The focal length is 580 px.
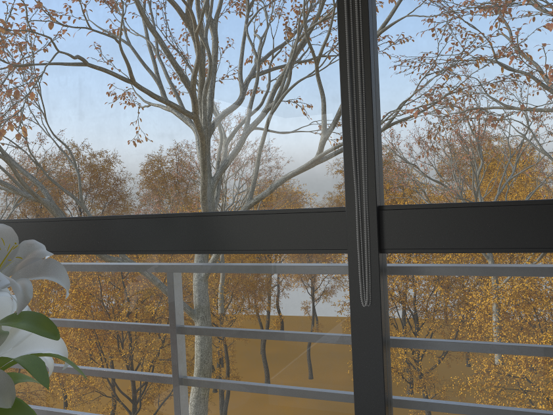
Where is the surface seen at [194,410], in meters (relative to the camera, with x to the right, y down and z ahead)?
(-1.90, 4.71, 13.45)

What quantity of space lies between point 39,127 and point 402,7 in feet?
7.31

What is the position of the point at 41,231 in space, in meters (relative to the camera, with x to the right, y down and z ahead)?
(-0.60, 0.06, 1.47)

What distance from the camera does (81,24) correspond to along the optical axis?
351 cm

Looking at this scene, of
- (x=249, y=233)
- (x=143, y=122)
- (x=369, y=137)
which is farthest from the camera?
(x=143, y=122)

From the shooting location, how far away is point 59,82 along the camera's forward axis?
341 cm

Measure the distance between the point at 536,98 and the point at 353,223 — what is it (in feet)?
6.20

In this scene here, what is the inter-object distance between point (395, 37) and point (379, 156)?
1.81 metres

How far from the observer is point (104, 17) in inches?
137

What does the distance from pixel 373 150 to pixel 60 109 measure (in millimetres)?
2906

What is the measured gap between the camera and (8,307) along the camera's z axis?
1082 millimetres

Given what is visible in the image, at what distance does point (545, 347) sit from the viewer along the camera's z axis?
389cm

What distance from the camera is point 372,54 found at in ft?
3.73

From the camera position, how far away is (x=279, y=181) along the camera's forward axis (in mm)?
13237

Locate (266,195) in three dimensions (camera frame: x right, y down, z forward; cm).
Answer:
(-21, -25, 1254)

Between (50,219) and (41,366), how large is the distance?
0.58m

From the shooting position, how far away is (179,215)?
1321mm

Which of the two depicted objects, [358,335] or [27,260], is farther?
[358,335]

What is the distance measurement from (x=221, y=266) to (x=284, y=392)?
3.87 feet

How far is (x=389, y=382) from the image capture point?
4118 millimetres

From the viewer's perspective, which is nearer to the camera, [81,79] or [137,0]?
[81,79]

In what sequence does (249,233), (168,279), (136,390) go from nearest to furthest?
1. (249,233)
2. (168,279)
3. (136,390)

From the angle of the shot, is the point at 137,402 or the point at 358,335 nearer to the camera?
the point at 358,335
